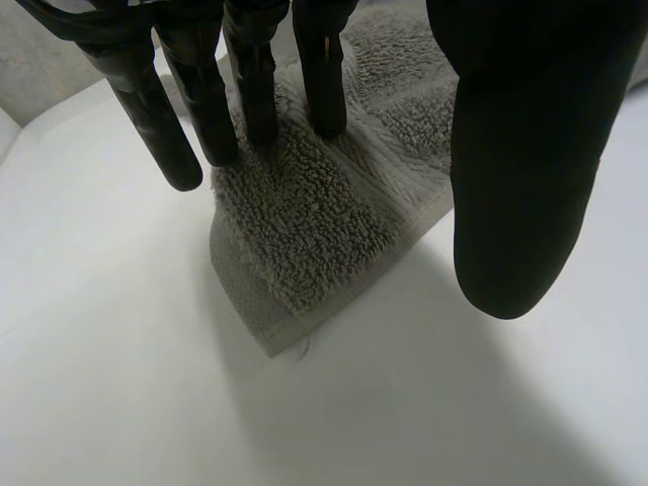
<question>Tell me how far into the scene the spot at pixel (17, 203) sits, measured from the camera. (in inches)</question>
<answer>Estimated at 14.5 inches.</answer>
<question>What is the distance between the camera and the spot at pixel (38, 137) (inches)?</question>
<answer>About 20.4 inches from the camera.</answer>
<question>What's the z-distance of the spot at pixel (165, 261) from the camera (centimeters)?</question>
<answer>21.4 centimeters from the camera.</answer>
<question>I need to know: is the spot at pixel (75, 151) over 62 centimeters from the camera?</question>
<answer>Nope.</answer>
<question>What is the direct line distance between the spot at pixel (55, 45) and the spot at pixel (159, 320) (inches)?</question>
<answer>That's roughly 24.2 inches.</answer>
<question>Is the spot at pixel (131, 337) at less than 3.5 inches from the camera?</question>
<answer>Nope.</answer>
